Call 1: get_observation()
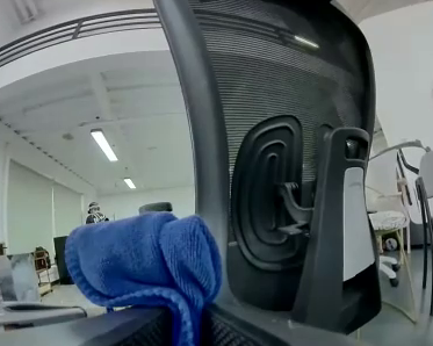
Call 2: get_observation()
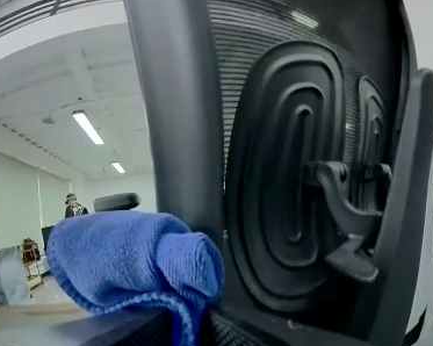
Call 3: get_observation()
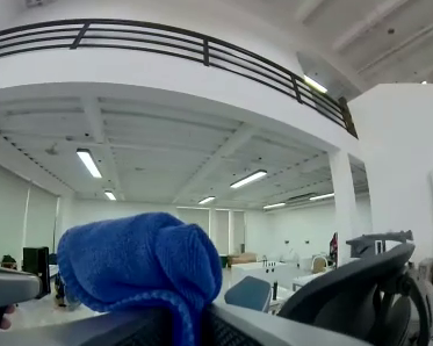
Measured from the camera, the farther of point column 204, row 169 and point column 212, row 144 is point column 204, row 169.
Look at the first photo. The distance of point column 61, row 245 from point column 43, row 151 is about 213cm.
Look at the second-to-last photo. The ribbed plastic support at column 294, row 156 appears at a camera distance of 16cm.
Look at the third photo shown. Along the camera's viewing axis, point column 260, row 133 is 278cm out.
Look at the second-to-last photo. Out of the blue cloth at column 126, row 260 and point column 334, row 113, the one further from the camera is point column 334, row 113.
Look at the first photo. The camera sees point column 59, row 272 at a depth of 245cm.
